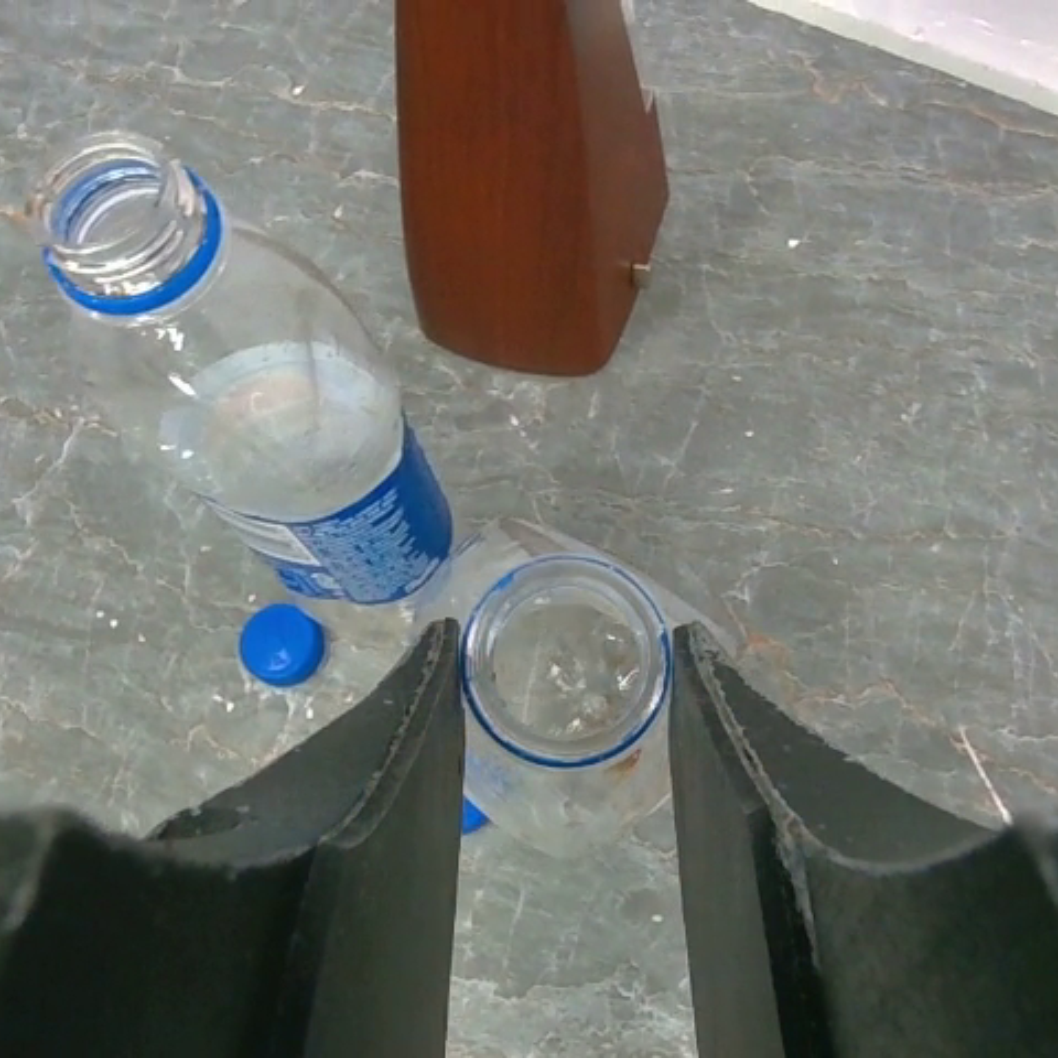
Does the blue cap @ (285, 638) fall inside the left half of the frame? Yes.
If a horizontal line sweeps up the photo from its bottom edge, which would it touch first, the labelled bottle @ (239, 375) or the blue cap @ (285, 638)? The blue cap.
